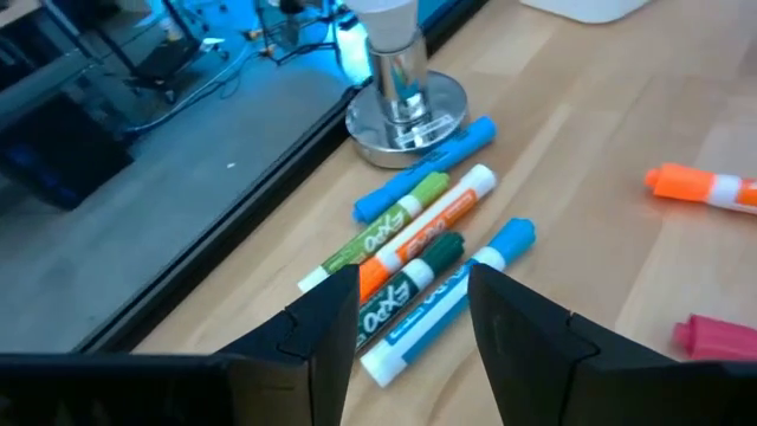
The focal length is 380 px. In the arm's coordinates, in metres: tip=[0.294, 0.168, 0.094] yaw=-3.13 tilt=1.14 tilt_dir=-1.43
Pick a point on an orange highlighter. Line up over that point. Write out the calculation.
Orange highlighter: at (679, 182)
Where the gripper would land: (462, 401)
Offset right in the image ≈ 0.134 m
Offset up in the image ≈ 0.093 m
Image right, in the arm's axes = (cos(yaw), sin(yaw)) = (cos(-3.13), sin(-3.13)) = (-1.000, -0.012)
Image up, in the arm's axes = (-sin(yaw), cos(yaw)) = (0.012, -1.000)
Move = offset right · image right + offset up · image up = 0.134 · (-1.000, -0.012) + 0.093 · (0.012, -1.000) = (-0.133, -0.095) m
New position = tip + move = (0.294, 0.168) + (-0.133, -0.095) = (0.161, 0.073) m
Length of the move = √((-0.133)² + (-0.095)²) = 0.163 m
Lined up already (within 0.02 m)? 0.163 ≥ 0.02, so no
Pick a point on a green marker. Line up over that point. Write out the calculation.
Green marker: at (406, 284)
Where the gripper would land: (462, 401)
Offset right in the image ≈ -0.020 m
Offset up in the image ≈ 0.058 m
Image right, in the arm's axes = (cos(yaw), sin(yaw)) = (cos(-3.13), sin(-3.13)) = (-1.000, -0.012)
Image up, in the arm's axes = (-sin(yaw), cos(yaw)) = (0.012, -1.000)
Move = offset right · image right + offset up · image up = -0.020 · (-1.000, -0.012) + 0.058 · (0.012, -1.000) = (0.021, -0.058) m
New position = tip + move = (0.294, 0.168) + (0.021, -0.058) = (0.315, 0.110) m
Length of the move = √(0.021² + (-0.058)²) = 0.062 m
Lined up already (within 0.02 m)? 0.062 ≥ 0.02, so no
